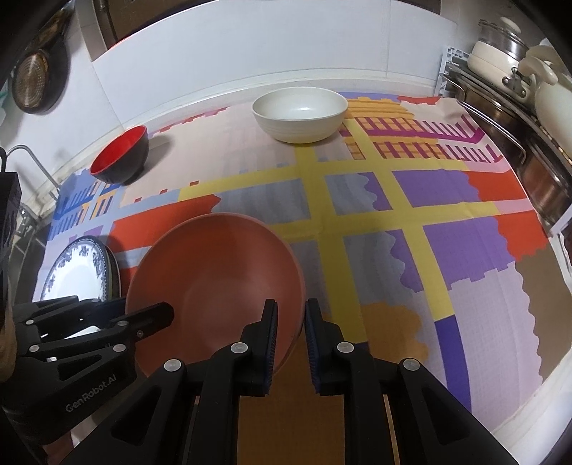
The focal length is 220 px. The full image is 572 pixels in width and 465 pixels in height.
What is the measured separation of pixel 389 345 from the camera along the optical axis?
14.5 centimetres

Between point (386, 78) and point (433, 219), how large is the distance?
0.350m

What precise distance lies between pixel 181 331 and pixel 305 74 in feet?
1.467

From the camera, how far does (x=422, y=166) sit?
24.1 centimetres

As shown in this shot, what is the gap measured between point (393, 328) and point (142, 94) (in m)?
0.544

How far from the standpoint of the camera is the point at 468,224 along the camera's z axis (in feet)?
0.627

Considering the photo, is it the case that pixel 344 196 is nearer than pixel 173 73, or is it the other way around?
pixel 344 196

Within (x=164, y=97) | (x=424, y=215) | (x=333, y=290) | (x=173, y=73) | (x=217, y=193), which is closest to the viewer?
(x=333, y=290)

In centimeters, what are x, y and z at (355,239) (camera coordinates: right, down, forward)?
(6.0, -0.6, 19.5)

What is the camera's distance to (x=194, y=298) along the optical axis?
166 millimetres

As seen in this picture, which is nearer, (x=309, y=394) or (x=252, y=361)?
(x=252, y=361)

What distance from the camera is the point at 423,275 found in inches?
6.69

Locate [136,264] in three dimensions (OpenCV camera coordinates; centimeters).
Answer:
(-17.3, 2.1, 20.4)

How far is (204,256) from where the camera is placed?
0.168 m

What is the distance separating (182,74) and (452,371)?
0.564m

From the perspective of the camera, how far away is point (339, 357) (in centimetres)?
7.2

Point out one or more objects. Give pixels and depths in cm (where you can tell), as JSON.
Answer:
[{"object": "pan", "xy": [32, 82]}, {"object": "red-and-black bowl", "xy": [120, 157], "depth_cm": 22.3}, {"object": "cream bowl", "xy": [300, 111], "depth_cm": 29.4}, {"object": "large terracotta bowl", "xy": [221, 272], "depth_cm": 17.3}, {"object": "colourful cloth", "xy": [411, 215], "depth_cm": 20.4}, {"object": "blue-and-white flowered plate", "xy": [75, 272]}]

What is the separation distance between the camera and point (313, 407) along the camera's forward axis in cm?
12.8
